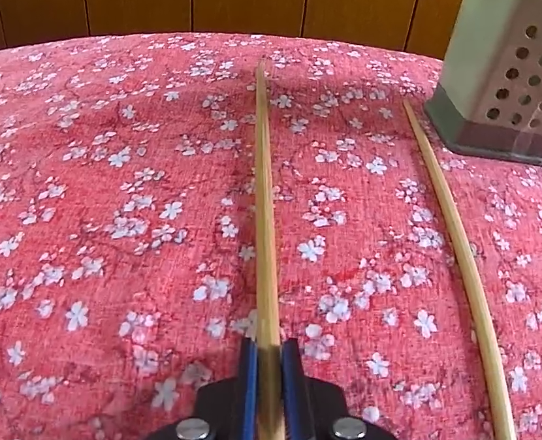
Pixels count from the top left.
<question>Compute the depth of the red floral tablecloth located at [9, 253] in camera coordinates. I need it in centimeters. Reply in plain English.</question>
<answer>In this image, the depth of the red floral tablecloth located at [9, 253] is roughly 14.7 cm.</answer>
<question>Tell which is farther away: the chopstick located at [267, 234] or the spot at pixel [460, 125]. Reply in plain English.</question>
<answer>Of the chopstick located at [267, 234] and the spot at pixel [460, 125], the one with the larger depth is the spot at pixel [460, 125].</answer>
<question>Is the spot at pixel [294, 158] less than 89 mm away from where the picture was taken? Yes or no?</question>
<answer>No</answer>
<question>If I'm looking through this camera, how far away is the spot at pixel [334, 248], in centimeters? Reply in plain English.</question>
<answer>The camera is separated from the spot at pixel [334, 248] by 16.5 cm.</answer>
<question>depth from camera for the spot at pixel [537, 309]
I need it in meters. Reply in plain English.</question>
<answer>From the viewpoint of this photo, the spot at pixel [537, 309] is 0.151 m away.</answer>
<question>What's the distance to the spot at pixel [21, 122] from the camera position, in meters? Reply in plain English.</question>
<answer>The spot at pixel [21, 122] appears at a camera distance of 0.212 m.</answer>
